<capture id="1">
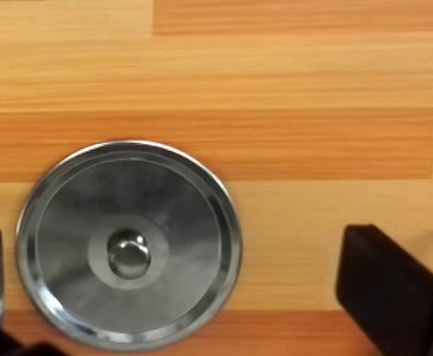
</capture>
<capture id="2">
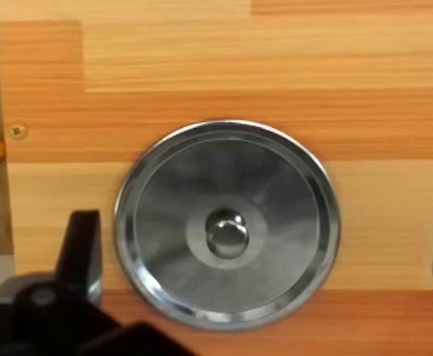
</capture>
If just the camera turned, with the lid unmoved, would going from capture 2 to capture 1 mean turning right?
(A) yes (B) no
A

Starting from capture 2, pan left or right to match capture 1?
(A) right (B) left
A

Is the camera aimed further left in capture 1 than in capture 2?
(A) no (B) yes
A

